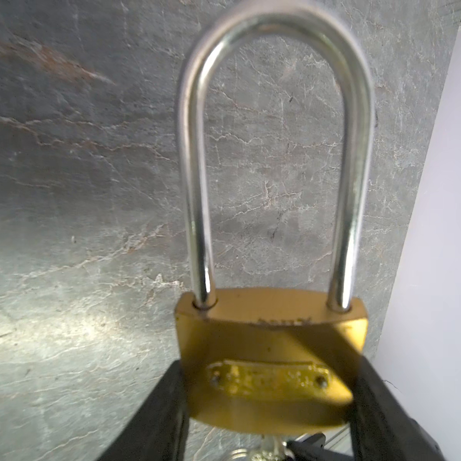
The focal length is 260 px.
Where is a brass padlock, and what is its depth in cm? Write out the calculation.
Pixel: (270, 344)
Opposite edges: (185, 216), (361, 217)
Span in the image = sqrt((361 - 185)**2 + (217 - 216)**2) = 176 px
True span ~ 4.8 cm
Depth = focal length * true span / span in the image = 260 * 4.8 / 176 = 7.1 cm
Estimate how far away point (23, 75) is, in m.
0.118
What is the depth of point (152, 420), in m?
0.067
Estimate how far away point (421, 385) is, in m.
0.485
